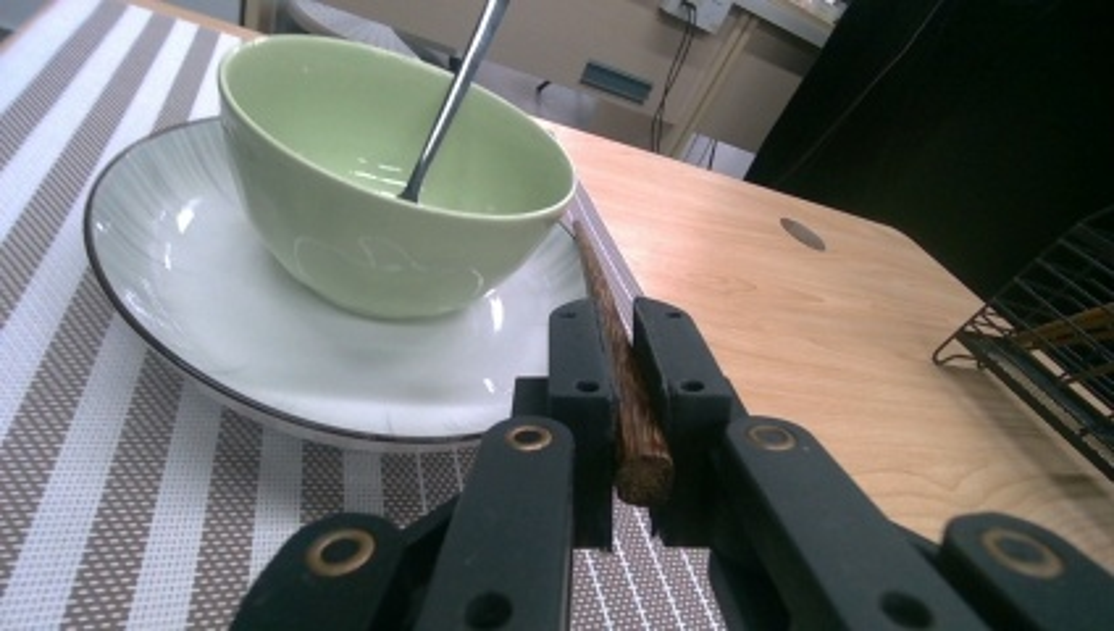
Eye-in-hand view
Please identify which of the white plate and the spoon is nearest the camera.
white plate

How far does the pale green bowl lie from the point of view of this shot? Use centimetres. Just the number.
22.6

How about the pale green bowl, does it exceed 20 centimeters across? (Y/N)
N.

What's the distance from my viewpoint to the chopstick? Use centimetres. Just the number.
7.7

